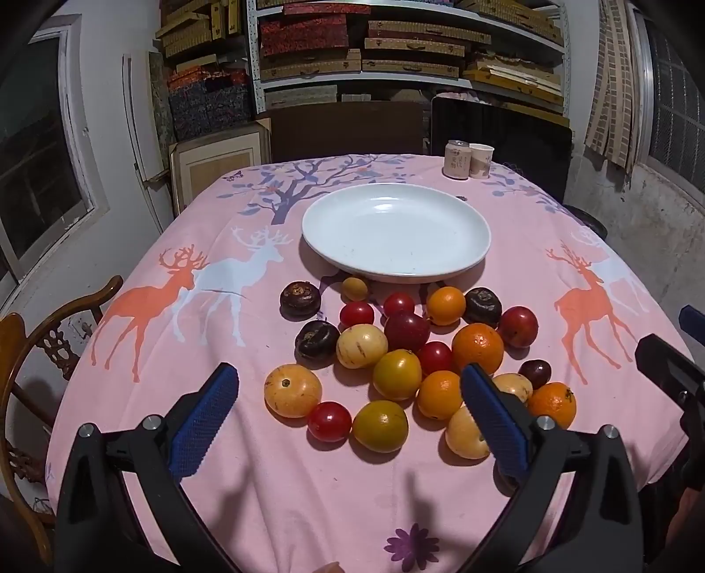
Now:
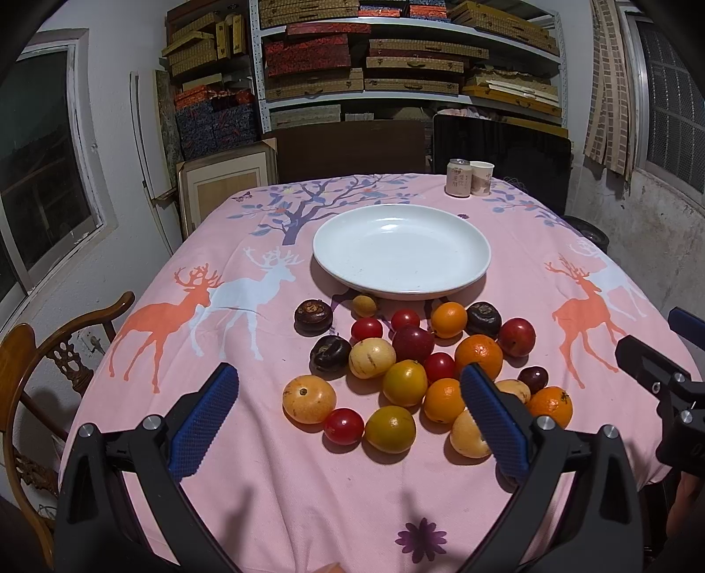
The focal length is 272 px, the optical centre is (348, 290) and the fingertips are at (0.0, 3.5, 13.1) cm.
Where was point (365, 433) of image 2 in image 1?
[353, 430]
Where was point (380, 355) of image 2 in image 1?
[371, 344]
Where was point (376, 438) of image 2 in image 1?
[364, 436]
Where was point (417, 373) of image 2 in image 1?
[410, 364]
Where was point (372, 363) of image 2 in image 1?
[361, 352]
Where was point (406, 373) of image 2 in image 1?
[399, 364]
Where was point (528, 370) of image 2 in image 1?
[530, 364]
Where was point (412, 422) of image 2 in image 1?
[404, 419]
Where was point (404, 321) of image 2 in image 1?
[397, 306]
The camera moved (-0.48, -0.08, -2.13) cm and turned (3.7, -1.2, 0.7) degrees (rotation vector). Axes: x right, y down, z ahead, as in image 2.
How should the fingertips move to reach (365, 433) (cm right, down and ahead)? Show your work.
Match in image 1: (353, 430)
Lens distortion: too large to triangulate
Estimated depth ~ 18.0 cm
Right of the camera ~ 1.3 cm
Down from the camera ~ 10.5 cm
Offset = (right, down, depth) - fingertips = (1.3, 10.5, 18.0) - (0.0, 3.5, 13.1) = (1.3, 7.0, 4.9) cm
Is that point where the fingertips would close? no
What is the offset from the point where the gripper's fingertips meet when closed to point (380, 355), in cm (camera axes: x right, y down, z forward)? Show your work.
Match in image 1: (371, 344)
Lens distortion: small
Without the rotation = (371, 344) rotated by (-3.7, 1.2, -0.7) degrees = (378, 362)
Shift in y = 362 - 355 = 7 px, too small to triangulate
Estimated depth ~ 21.7 cm
Right of the camera ~ 2.7 cm
Down from the camera ~ 5.3 cm
Offset = (right, down, depth) - fingertips = (2.7, 5.3, 21.7) - (0.0, 3.5, 13.1) = (2.7, 1.8, 8.6) cm
Is that point where the fingertips would close? no
